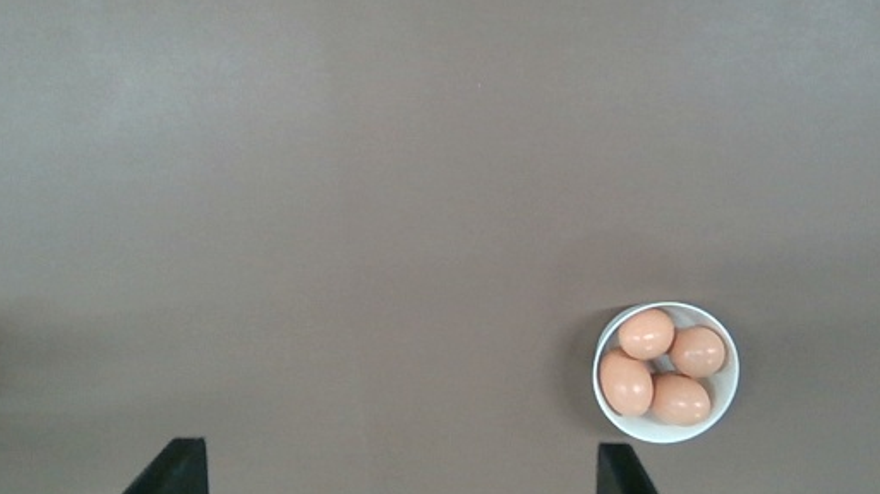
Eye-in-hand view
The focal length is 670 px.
Sharing only one half of the picture, right or left, which half would mostly leave out the bowl seen at (719, 385)? Format: JSON
Answer: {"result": "left"}
A person stands in front of the camera, facing it. Which of their hands, left or right, is farther from the bowl seen at (719, 385)? Format: JSON
Answer: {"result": "right"}
